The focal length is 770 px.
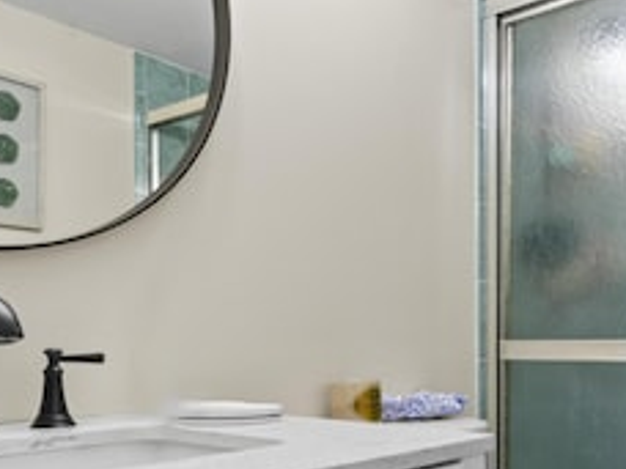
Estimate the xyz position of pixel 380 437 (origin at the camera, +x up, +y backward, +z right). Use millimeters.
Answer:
(-239, -875, 81)

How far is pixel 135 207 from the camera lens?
122cm

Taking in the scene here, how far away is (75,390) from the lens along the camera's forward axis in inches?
44.4

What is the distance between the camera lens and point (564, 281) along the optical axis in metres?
1.81

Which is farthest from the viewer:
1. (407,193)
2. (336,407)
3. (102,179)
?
(407,193)

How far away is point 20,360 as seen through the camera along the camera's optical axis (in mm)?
1088

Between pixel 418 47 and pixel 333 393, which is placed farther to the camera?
pixel 418 47

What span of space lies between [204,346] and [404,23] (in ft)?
3.07

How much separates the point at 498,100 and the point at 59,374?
1.39 meters

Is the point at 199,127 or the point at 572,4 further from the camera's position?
the point at 572,4

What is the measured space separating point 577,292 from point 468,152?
0.46 m

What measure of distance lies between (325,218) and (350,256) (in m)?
0.10

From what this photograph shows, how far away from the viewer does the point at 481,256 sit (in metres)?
1.97

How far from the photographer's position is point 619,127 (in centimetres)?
175

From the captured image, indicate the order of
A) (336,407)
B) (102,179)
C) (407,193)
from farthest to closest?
(407,193) > (336,407) > (102,179)

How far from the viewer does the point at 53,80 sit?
116 cm

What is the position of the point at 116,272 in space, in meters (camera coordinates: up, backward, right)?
(-0.06, -1.20, -0.29)

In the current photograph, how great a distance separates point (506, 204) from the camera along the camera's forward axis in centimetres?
198

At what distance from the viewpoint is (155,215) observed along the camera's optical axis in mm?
1269

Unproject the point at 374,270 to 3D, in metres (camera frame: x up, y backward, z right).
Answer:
(-0.08, -1.65, 0.14)

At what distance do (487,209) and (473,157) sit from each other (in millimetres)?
139

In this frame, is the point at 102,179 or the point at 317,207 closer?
the point at 102,179

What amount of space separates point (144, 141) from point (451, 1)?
104 cm
